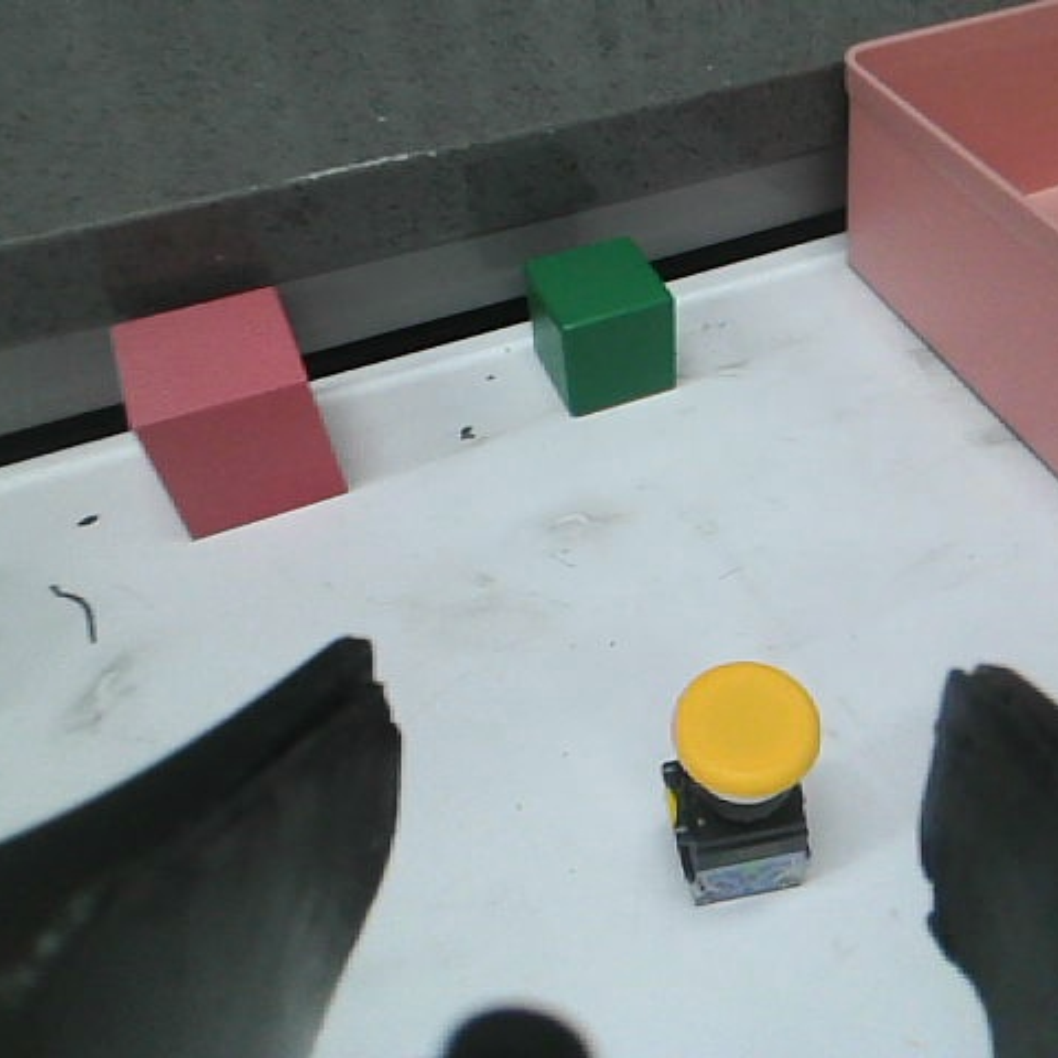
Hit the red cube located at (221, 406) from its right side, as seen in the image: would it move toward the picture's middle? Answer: No.
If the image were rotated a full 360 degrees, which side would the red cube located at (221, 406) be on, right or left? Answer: Left.
